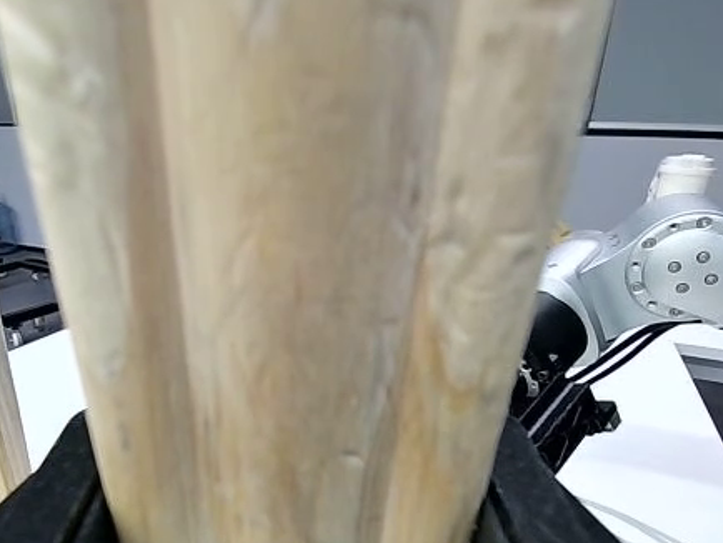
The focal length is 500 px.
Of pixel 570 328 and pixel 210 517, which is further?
pixel 570 328

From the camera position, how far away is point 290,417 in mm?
52

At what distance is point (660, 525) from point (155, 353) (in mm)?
407

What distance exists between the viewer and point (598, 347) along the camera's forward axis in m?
0.300

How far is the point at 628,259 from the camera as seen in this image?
0.960ft

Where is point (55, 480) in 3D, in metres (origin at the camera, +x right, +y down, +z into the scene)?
(-0.037, 0.025, 0.055)

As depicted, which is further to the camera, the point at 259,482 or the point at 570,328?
the point at 570,328

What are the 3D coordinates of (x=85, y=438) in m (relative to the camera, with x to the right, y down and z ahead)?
(-0.037, 0.023, 0.063)

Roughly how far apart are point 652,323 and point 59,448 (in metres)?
0.317

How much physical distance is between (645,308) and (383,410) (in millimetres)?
288

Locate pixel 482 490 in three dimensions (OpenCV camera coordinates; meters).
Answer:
(0.014, 0.026, 0.059)

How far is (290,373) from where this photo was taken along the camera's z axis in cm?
5.1

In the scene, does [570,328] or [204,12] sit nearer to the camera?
[204,12]

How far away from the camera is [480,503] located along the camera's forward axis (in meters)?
0.060

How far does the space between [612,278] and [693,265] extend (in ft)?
0.120

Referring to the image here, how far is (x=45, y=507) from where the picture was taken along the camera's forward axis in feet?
0.169

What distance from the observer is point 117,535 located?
55mm

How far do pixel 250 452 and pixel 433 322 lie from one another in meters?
0.024

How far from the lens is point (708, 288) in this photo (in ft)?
0.945

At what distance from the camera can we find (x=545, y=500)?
60 millimetres
